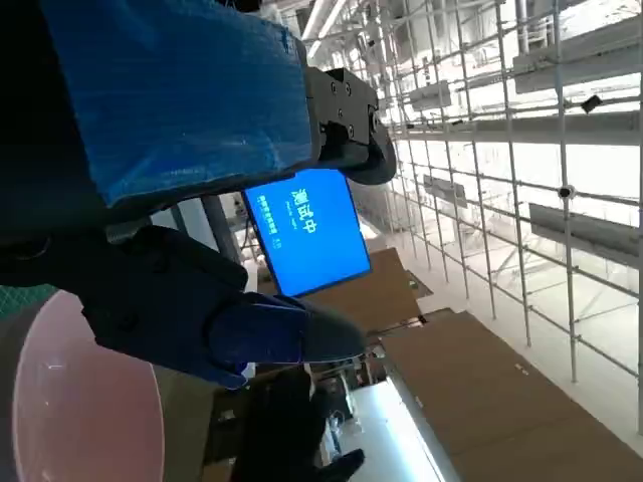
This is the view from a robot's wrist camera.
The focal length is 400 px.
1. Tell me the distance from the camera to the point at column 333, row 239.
The z-distance from the camera to the point at column 333, row 239 is 4.8 feet.
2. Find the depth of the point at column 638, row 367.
Seen from the camera, the point at column 638, row 367 lies at a depth of 9.0 feet.
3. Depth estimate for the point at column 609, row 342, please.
The depth of the point at column 609, row 342 is 9.9 feet.
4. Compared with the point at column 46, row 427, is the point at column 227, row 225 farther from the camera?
Yes
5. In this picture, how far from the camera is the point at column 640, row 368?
From the lens, the point at column 640, row 368 is about 8.9 feet away.
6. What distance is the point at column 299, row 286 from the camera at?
From where the picture was taken, the point at column 299, row 286 is about 4.9 feet away.
